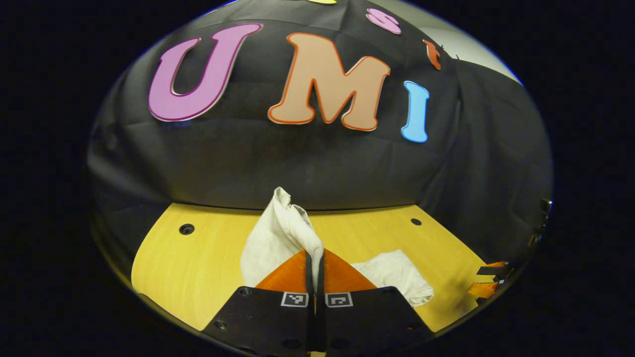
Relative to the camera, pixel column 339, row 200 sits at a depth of 543mm.
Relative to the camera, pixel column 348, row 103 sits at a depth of 378mm.
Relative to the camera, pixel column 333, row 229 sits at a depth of 469mm.
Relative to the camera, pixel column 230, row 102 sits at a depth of 272mm.
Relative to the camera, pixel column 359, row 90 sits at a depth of 363mm.
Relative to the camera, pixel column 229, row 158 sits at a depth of 348mm.
